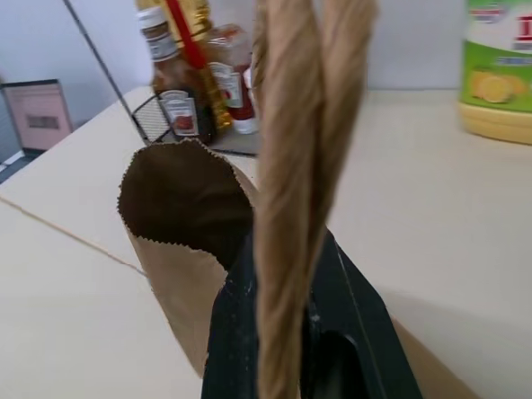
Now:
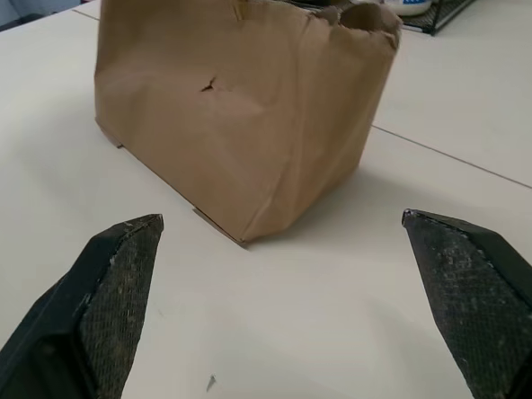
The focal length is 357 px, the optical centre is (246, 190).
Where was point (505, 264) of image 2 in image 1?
on the gripper
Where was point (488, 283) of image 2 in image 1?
on the gripper
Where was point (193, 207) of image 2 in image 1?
out of view
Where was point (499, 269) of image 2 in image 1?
on the gripper
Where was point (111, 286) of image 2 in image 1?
on the gripper
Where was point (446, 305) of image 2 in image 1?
on the gripper
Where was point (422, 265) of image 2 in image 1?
on the gripper
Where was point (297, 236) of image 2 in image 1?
out of view
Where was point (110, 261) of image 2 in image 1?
on the gripper
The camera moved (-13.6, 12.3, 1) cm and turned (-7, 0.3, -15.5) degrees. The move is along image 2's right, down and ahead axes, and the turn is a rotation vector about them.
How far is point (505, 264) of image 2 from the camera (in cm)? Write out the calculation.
In image 1: it moves with the camera, so can't triangulate
Estimated depth ≈ 6.7 cm
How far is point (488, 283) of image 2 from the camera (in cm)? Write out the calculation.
In image 1: it moves with the camera, so can't triangulate
Estimated depth ≈ 6.7 cm
